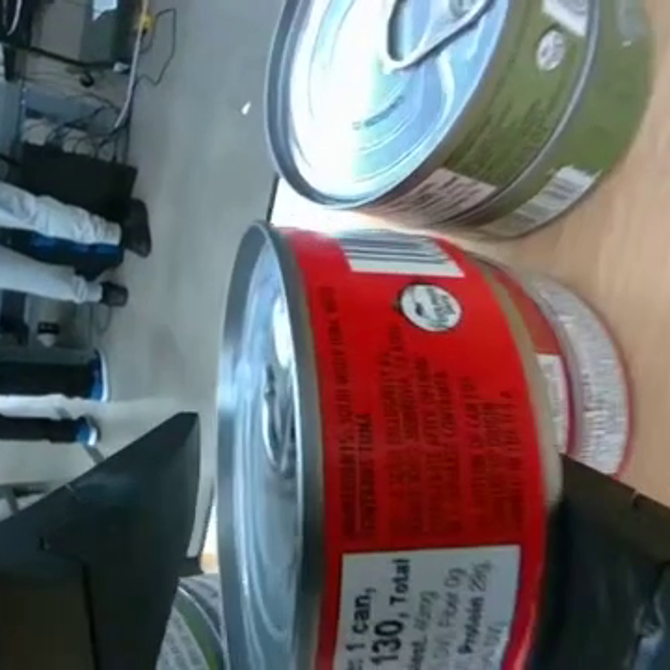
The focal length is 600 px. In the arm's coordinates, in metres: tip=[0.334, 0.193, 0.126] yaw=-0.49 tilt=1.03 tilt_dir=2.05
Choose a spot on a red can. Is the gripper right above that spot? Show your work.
Red can: at (391, 468)
Going straight down, the gripper lands at: (587, 442)
Offset right in the picture ≈ 0.029 m, after correcting for the viewing angle (in raw pixels, the point is left of the landing spot)
Offset up in the picture ≈ -0.003 m
Picture right, in the arm's axes = (cos(yaw), sin(yaw)) = (cos(-0.49), sin(-0.49)) = (0.882, -0.471)
Picture up, in the arm's axes = (-sin(yaw), cos(yaw)) = (0.471, 0.882)
Move = offset right × picture right + offset up × picture up = 0.029 × (0.882, -0.471) + (-0.003) × (0.471, 0.882) = (0.024, -0.016) m
Goal = tip + move = (0.334, 0.193) + (0.024, -0.016) = (0.358, 0.177) m
Length of the move = √(0.024² + (-0.016)²) = 0.029 m
Lined up (within 0.02 m)? 0.029 ≥ 0.02, so no
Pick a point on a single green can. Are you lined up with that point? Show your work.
Single green can: at (466, 101)
Going straight down, the gripper lands at: (587, 442)
Offset right in the picture ≈ 0.014 m, after correcting for the viewing angle (in raw pixels, the point is left of the landing spot)
Offset up in the picture ≈ 0.070 m
Picture right, in the arm's axes = (cos(yaw), sin(yaw)) = (cos(-0.49), sin(-0.49)) = (0.882, -0.471)
Picture up, in the arm's axes = (-sin(yaw), cos(yaw)) = (0.471, 0.882)
Move = offset right × picture right + offset up × picture up = 0.014 × (0.882, -0.471) + 0.070 × (0.471, 0.882) = (0.045, 0.055) m
Goal = tip + move = (0.334, 0.193) + (0.045, 0.055) = (0.379, 0.248) m
Length of the move = √(0.045² + 0.055²) = 0.071 m
Lined up (within 0.02 m)? 0.071 ≥ 0.02, so no
